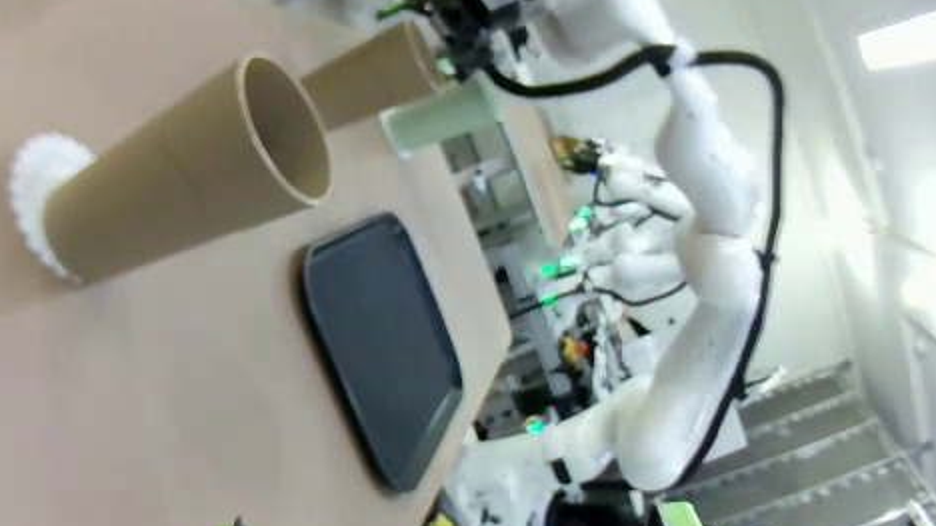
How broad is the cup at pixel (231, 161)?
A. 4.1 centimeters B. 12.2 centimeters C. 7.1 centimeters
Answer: C. 7.1 centimeters
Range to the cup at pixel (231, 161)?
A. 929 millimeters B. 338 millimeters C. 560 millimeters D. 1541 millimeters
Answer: B. 338 millimeters
